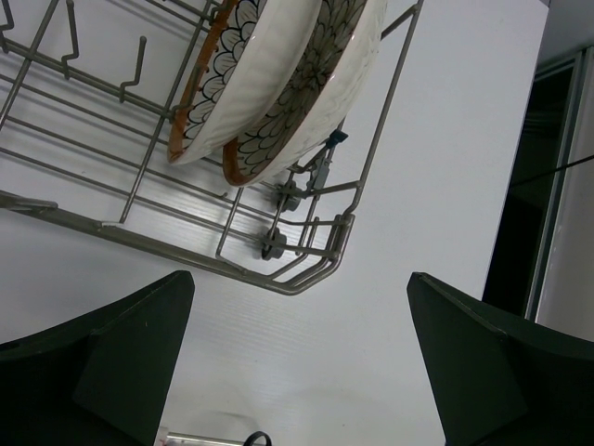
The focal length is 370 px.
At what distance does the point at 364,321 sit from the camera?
440 millimetres

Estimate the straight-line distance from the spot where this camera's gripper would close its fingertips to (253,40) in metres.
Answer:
0.113

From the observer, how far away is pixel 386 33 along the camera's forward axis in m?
0.313

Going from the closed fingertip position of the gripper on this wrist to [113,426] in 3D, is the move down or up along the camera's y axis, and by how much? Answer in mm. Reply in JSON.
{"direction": "down", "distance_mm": 28}

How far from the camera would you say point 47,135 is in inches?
12.55

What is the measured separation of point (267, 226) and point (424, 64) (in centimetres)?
30.3

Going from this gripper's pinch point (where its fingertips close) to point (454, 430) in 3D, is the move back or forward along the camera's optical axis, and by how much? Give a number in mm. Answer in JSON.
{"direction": "back", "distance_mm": 44}

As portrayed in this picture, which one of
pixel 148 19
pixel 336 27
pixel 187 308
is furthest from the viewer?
pixel 148 19

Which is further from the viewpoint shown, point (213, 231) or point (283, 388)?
point (283, 388)

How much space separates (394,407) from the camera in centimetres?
45.5

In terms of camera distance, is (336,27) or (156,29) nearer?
(336,27)

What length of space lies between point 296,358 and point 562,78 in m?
0.768

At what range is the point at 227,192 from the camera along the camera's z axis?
37.4 cm

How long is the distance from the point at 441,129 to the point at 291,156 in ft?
1.121

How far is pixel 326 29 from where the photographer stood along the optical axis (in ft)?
0.857

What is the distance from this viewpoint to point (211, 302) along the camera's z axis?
37.3 cm

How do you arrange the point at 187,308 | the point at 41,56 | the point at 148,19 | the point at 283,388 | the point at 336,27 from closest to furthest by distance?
the point at 187,308, the point at 336,27, the point at 41,56, the point at 148,19, the point at 283,388

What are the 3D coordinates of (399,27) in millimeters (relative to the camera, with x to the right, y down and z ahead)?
(122, -256, 462)

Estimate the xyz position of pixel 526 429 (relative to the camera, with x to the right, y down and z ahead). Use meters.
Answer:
(0.044, 0.040, 0.072)

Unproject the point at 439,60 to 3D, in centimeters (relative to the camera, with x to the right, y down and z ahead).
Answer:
(18.2, -22.4, 48.6)

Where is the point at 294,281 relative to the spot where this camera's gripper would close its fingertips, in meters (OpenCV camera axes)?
(-0.004, 0.016, 0.109)

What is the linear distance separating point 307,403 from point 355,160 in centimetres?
28.7

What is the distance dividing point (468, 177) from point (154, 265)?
1.364ft

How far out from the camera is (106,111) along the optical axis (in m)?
0.334

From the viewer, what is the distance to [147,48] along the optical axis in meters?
0.347

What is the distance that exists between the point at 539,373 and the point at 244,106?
18.1 centimetres

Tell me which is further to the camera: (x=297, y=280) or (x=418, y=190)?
(x=418, y=190)
